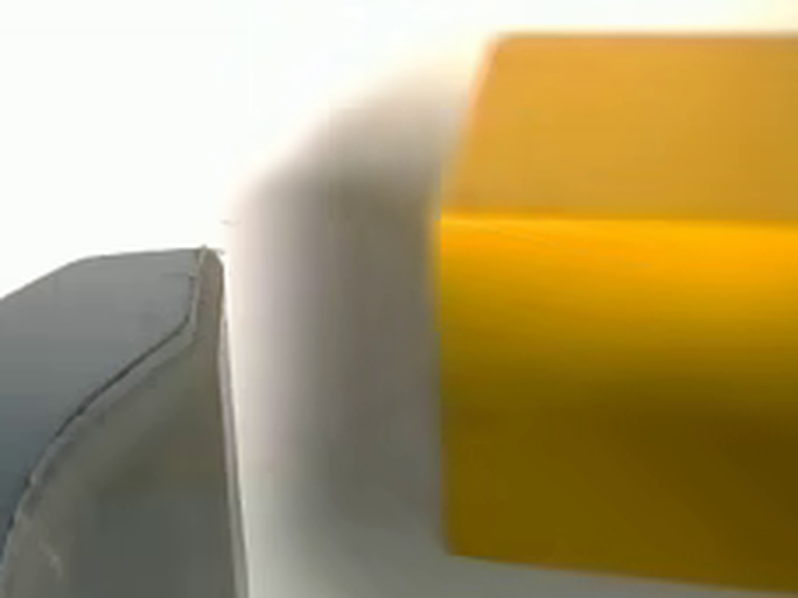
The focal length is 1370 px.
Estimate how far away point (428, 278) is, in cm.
16.7
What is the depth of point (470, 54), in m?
0.148
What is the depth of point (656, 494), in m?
0.122
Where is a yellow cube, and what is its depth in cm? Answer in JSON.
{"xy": [687, 229], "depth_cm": 10.7}
